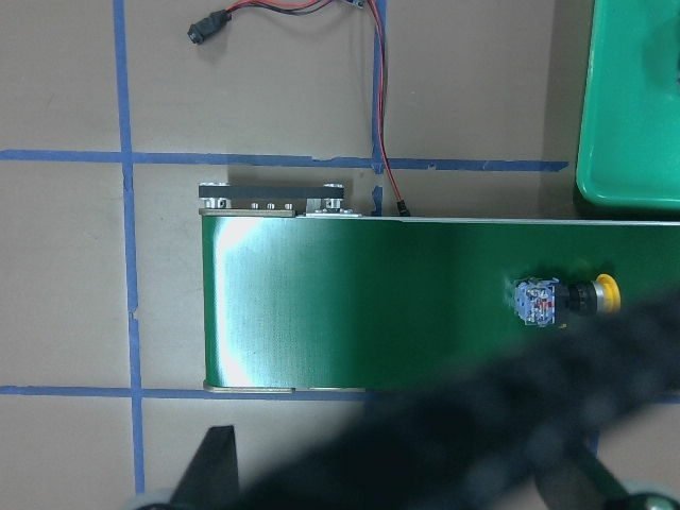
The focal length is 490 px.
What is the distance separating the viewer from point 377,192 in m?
0.478

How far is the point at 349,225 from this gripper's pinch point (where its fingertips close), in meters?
0.265

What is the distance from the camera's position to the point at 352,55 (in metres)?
0.458

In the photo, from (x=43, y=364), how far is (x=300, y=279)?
29.8 cm

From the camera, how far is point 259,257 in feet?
1.360

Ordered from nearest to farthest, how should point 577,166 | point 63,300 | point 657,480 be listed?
point 577,166, point 63,300, point 657,480

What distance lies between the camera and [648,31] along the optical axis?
1.498 ft

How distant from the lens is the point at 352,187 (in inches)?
18.79

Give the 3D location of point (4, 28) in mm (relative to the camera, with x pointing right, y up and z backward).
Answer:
(-312, 212, -452)

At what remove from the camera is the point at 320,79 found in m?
0.461

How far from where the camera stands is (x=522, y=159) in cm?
47.5

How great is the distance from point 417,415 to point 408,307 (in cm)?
24.5

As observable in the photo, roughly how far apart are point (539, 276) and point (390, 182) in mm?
161

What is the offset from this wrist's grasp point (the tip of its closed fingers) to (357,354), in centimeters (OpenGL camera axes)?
(0.0, -2.7, -26.8)

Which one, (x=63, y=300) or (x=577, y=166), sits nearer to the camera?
(x=577, y=166)

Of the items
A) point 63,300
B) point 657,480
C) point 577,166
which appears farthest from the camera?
point 657,480

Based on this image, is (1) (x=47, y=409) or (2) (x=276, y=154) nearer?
(2) (x=276, y=154)

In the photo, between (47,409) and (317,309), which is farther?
(47,409)

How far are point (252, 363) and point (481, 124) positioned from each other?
1.006 ft

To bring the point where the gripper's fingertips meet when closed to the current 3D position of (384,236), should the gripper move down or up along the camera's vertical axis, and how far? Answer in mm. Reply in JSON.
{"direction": "up", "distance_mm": 75}

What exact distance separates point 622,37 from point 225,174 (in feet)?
1.291

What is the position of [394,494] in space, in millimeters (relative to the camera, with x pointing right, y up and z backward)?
(15, -70, -144)

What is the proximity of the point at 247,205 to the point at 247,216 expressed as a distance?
0.040 feet

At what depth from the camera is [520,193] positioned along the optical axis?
0.480m

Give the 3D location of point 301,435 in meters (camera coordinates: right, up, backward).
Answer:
(-0.044, -0.186, -0.516)

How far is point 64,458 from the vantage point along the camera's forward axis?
20.43 inches

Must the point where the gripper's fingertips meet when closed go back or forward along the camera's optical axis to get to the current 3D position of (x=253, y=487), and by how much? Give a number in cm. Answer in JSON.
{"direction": "back", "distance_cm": 2.2}
